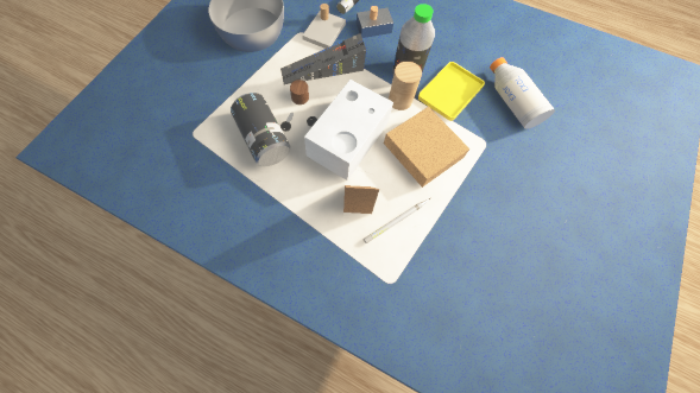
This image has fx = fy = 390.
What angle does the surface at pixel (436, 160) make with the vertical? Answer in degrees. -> 90
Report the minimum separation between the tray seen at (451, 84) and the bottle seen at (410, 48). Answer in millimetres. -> 23
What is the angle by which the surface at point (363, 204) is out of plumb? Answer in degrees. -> 0
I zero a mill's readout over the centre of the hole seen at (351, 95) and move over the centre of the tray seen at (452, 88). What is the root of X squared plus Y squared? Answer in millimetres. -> 209
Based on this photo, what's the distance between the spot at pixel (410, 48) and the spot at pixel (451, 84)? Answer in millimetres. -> 137
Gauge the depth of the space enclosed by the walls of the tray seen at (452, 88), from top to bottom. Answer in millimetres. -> 9
